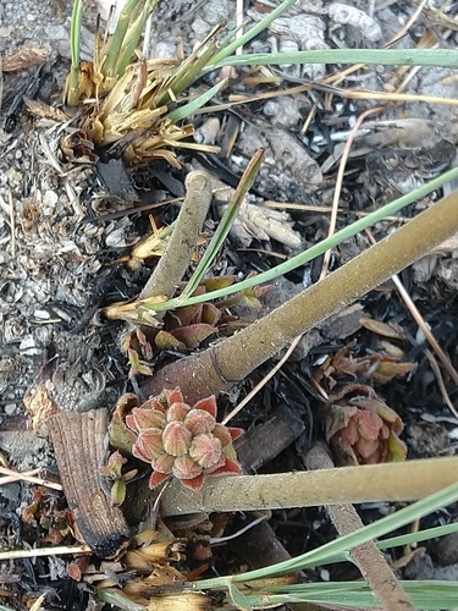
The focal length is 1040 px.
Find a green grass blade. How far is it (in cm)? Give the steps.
Pixel: (224, 224)
Endpoints: (180, 301), (263, 149)
Size in pixels = √((263 − 180)² + (301 − 149)²) = 173 px
Actual size ≈ 3.4 cm
Depth = focal length × actual size ÷ size in pixels = 1040 × 3.4 ÷ 173 = 20.4 cm
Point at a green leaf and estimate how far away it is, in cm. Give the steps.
Pixel: (196, 103)
Endpoints: (171, 120), (226, 82)
Size in pixels = √((226 − 171)² + (120 − 82)²) = 67 px
Actual size ≈ 1.6 cm
Depth = focal length × actual size ÷ size in pixels = 1040 × 1.6 ÷ 67 = 24.8 cm
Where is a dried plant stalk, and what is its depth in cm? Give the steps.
Pixel: (87, 479)
Endpoints: (70, 413), (109, 557)
Size in pixels = √((109 − 70)² + (557 − 413)²) = 149 px
Actual size ≈ 3.6 cm
Depth = focal length × actual size ÷ size in pixels = 1040 × 3.6 ÷ 149 = 25.1 cm
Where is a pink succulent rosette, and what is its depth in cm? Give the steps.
Pixel: (182, 440)
Endpoints: (126, 416), (241, 467)
Size in pixels = √((241 − 126)² + (467 − 416)²) = 126 px
Actual size ≈ 2.7 cm
Depth = focal length × actual size ÷ size in pixels = 1040 × 2.7 ÷ 126 = 22.3 cm
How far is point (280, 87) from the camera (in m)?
0.290
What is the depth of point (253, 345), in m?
0.220
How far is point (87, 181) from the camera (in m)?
0.261
